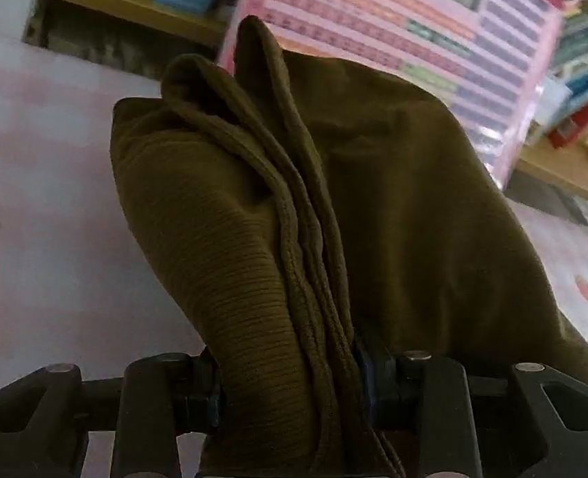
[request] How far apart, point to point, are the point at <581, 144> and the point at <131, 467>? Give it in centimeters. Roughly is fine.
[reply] 80
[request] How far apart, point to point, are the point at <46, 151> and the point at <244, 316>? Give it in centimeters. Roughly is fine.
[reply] 20
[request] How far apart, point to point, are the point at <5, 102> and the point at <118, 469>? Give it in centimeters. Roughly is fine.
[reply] 26
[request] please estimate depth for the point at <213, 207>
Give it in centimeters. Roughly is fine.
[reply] 12
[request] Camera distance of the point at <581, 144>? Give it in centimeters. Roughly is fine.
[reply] 70
